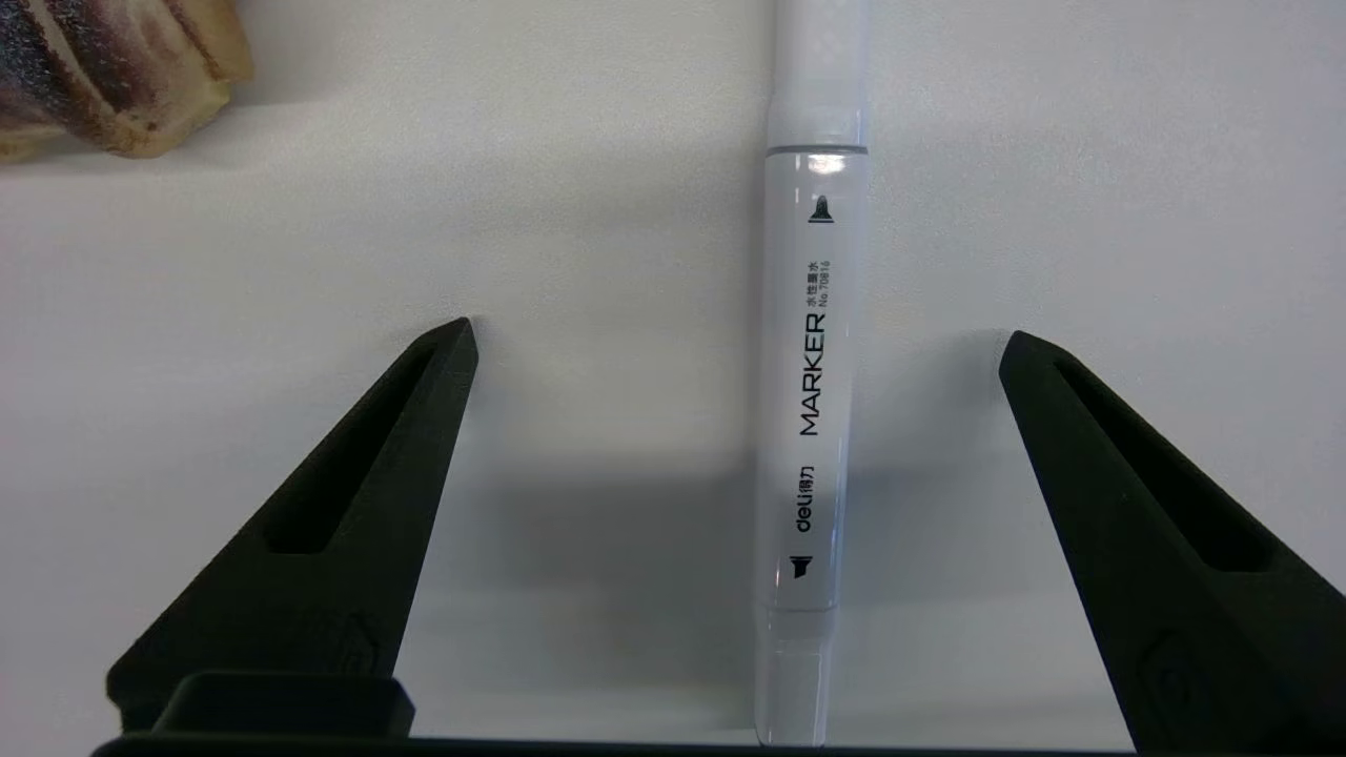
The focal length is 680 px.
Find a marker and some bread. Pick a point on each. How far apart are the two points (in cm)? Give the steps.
Marker: at (808, 421), depth ~ 11.4 cm
Bread: at (109, 78), depth ~ 9.3 cm
Gap across the image ~ 11.2 cm
Depth gap = 11.4 - 9.3 = 2.1 cm
Distance = sqrt(gap across the image**2 + depth gap**2) = sqrt(11.2**2 + 2.1**2) = 11.4 cm
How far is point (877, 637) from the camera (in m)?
0.134
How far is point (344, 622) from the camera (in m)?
0.072
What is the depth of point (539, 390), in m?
0.125
